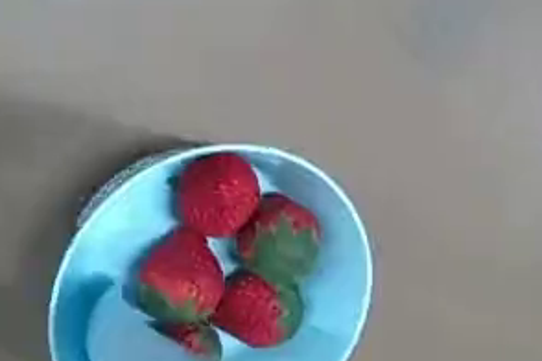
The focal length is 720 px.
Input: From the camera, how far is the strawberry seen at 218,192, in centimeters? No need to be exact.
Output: ~25 centimeters
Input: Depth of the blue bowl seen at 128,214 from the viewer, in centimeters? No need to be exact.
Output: ~26 centimeters
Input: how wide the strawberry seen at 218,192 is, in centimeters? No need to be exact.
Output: ~3 centimeters
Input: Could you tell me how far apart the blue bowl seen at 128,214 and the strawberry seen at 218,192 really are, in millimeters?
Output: ~38 millimeters
